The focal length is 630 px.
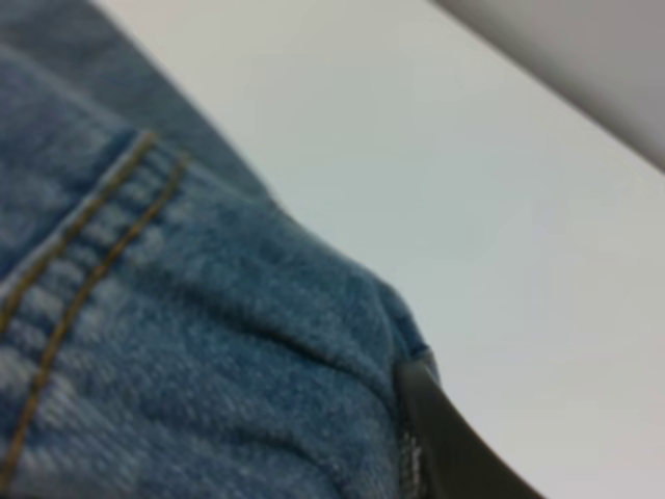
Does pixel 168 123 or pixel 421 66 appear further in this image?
pixel 421 66

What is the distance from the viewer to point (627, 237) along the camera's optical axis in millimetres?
302

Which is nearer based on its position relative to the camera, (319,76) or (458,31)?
(319,76)

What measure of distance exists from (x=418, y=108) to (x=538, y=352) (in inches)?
4.52

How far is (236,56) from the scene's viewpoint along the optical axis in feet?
0.804

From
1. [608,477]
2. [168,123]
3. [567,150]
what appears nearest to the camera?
[168,123]

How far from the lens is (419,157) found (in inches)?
10.50

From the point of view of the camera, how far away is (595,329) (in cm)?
27.9

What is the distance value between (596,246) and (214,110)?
7.14 inches

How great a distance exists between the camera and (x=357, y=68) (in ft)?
0.874

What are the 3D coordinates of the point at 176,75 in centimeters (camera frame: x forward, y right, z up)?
(23.3, -5.8, 6.4)

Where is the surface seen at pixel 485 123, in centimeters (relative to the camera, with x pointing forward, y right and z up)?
(28.6, 6.8, 5.8)

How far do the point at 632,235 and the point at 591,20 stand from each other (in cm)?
10.1

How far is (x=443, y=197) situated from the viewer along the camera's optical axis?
10.46 inches

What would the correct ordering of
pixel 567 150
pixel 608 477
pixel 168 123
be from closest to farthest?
pixel 168 123, pixel 608 477, pixel 567 150

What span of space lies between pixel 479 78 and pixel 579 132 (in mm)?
58

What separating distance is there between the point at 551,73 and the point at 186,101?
0.595 feet

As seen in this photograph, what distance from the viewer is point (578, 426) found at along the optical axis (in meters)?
0.261

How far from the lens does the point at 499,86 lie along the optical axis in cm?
29.5

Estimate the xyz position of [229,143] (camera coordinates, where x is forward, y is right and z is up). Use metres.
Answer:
(0.234, -0.039, 0.040)

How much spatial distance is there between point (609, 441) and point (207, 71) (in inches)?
8.66

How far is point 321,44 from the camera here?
0.861ft
